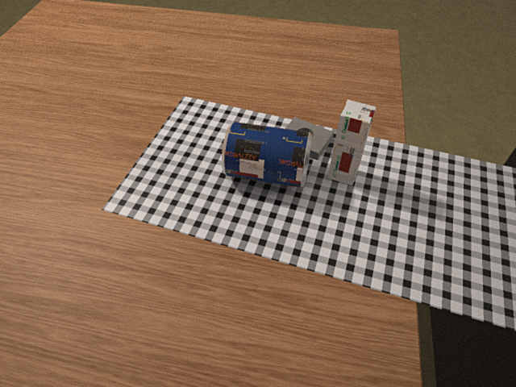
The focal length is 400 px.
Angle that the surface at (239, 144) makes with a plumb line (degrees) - 57°
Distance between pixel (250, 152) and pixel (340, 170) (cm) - 12.7 cm
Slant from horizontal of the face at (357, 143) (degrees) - 90°
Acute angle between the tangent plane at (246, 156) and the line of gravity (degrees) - 35°
